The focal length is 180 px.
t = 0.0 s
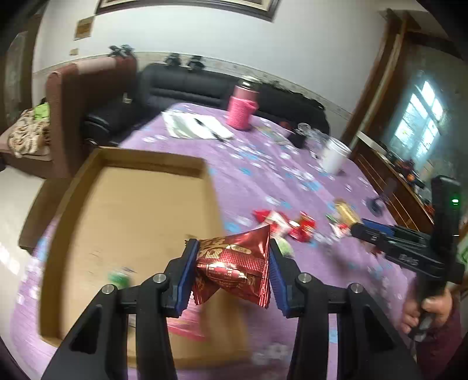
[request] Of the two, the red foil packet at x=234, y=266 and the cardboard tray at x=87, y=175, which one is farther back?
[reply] The cardboard tray.
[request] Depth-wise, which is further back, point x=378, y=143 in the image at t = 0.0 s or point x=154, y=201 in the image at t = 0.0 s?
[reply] Point x=378, y=143 in the image at t = 0.0 s.
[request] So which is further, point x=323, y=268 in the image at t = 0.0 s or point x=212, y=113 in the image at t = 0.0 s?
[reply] Point x=212, y=113 in the image at t = 0.0 s.
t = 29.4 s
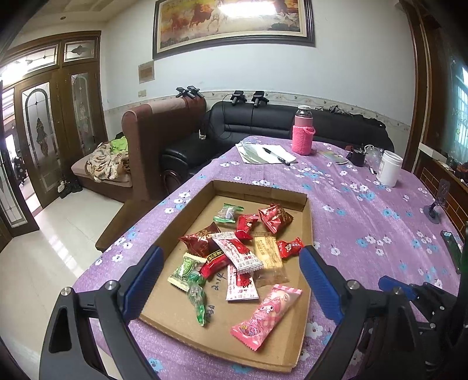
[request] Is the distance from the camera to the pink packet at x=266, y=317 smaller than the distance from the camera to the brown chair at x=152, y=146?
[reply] Yes.
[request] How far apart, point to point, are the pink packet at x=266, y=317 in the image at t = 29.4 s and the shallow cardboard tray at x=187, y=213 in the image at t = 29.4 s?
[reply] 8.4 inches.
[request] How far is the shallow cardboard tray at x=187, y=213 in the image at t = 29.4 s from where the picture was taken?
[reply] 12.0 inches.
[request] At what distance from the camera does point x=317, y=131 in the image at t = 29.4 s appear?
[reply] 54.4 inches.
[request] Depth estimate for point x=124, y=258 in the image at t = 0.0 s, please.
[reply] 6.9 inches.
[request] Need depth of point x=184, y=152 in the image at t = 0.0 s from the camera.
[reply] 14.9 inches.
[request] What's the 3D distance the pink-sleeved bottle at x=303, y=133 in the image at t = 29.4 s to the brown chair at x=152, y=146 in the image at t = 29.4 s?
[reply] 44.5 inches.
